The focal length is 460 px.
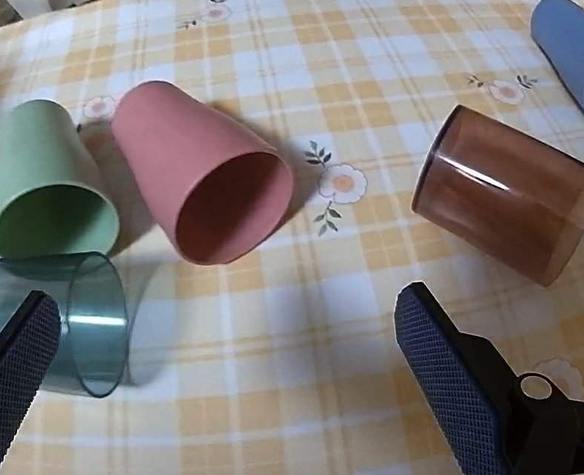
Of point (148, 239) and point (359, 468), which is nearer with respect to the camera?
point (359, 468)

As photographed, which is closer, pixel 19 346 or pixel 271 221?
pixel 19 346

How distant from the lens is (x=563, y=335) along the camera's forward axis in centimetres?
22.6

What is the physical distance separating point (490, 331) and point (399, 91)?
0.615 ft

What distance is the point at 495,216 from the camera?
0.725 feet

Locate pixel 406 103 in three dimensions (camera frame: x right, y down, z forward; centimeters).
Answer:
(8.5, -9.5, 31.9)

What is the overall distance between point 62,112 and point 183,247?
0.129 meters

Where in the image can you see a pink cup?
[204,183]

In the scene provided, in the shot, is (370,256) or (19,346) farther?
(370,256)

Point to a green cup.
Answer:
[50,183]

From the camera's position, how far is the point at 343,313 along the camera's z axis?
240mm

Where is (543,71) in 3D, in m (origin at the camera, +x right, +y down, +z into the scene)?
(0.226, -0.134, 0.341)

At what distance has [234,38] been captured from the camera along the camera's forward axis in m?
0.366

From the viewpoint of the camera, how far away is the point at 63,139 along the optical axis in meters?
0.232

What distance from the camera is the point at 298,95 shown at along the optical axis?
1.064 ft

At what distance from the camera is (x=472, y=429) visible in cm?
7.8

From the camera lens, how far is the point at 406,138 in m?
0.301

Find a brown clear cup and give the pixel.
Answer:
[506, 194]

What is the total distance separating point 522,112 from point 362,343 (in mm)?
220

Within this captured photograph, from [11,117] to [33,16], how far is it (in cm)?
28.9
